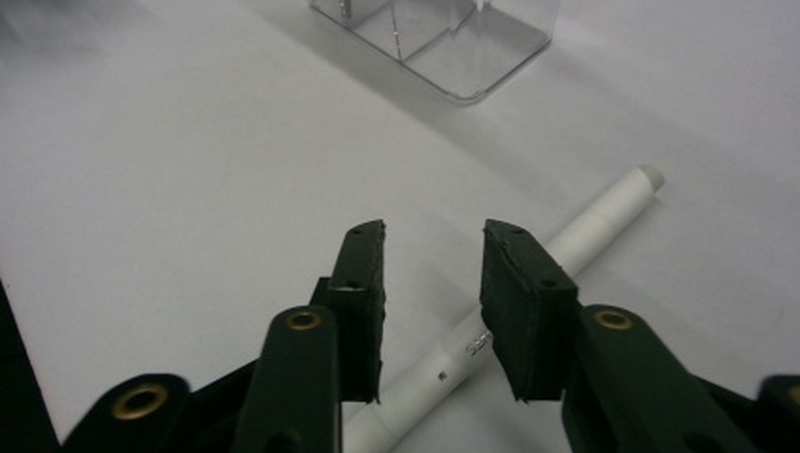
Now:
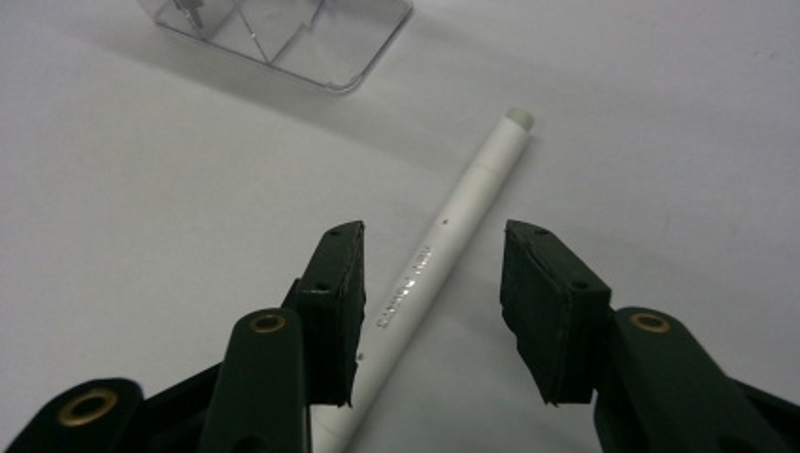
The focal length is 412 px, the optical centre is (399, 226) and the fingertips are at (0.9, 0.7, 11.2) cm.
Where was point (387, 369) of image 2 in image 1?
[454, 384]
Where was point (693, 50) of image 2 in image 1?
out of view
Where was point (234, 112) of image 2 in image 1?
[359, 98]
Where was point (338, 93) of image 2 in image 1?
[459, 103]
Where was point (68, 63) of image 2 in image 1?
[229, 25]
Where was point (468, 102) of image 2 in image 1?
[590, 144]
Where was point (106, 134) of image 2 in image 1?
[242, 91]
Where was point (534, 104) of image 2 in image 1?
[658, 162]
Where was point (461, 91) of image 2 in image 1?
[583, 131]
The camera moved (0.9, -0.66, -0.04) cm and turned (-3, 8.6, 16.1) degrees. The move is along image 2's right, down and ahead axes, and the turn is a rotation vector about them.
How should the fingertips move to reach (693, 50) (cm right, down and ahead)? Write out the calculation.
In image 1: out of view, so can't triangulate
Depth by eye ≈ 15.7 cm
Right of the camera ≈ 11.4 cm
Down from the camera ≈ -6.8 cm
From the fingertips = (right, down, depth) − fingertips = (11.4, -6.8, 15.7) − (0.9, 0.7, 11.2) = (10.5, -7.5, 4.5) cm
Is that point where the fingertips would close? no
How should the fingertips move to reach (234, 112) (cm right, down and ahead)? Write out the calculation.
In image 1: (359, 98)
Lens distortion: small
Without the rotation = (359, 98) rotated by (3, -8.6, -16.1) degrees = (255, 95)
Parallax in x = 255 − 234 = 21 px
Pixels from centre = 255 − 399 = -144 px
Depth = (focal length × move right − pixels from centre × move ahead) ÷ parallax = (412 × 0.9 − (-144) × (-0.04)) ÷ 21 = (370.8 − 5.76) ÷ 21 = 365.04 ÷ 21 = 17.4 cm
Right of the camera = (x − centre x) × depth ÷ focal length = (234 − 399) × 17.4 ÷ 412 = -7.0 cm
Down from the camera = (y − centre y) × depth ÷ focal length = (112 − 226) × 17.4 ÷ 412 = -4.8 cm
From the fingertips = (right, down, depth) − fingertips = (-7.0, -4.8, 17.4) − (0.9, 0.7, 11.2) = (-7.9, -5.5, 6.2) cm
Is that point where the fingertips would close? no
